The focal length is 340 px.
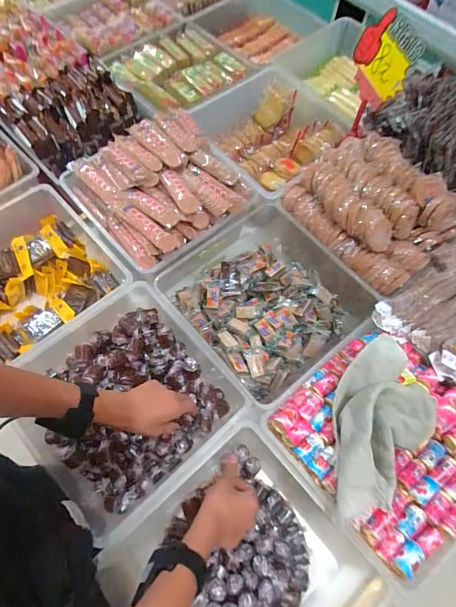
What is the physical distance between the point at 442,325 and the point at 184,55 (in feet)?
2.813

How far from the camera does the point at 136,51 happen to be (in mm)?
877

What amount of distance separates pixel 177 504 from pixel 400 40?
0.838 m

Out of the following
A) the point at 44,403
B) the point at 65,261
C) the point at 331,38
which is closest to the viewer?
the point at 44,403

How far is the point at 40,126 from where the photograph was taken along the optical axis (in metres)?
0.712

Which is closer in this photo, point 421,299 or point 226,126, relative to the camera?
point 421,299

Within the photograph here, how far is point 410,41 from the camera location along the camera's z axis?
1.849ft

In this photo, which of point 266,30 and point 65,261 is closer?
point 65,261

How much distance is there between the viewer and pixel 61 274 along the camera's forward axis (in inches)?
27.45

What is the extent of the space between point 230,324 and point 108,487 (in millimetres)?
338

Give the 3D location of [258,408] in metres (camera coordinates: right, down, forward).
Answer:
(0.046, 0.163, 0.523)

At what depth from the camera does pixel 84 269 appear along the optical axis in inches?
27.20

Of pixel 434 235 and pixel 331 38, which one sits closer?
pixel 434 235

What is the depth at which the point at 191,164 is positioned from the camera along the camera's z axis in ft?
2.225

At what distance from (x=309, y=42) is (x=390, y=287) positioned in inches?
27.79

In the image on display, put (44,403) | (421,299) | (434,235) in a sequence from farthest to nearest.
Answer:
(434,235), (421,299), (44,403)

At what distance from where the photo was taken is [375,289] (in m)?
0.607

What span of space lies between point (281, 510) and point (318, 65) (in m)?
1.081

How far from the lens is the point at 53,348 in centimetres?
58.5

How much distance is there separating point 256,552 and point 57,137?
0.886m

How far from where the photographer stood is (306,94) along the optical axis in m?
0.809

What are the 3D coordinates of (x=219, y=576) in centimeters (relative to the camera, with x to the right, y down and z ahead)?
(-1.3, 42.4, 51.2)

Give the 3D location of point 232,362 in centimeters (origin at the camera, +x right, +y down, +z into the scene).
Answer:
(0.8, 10.3, 59.3)
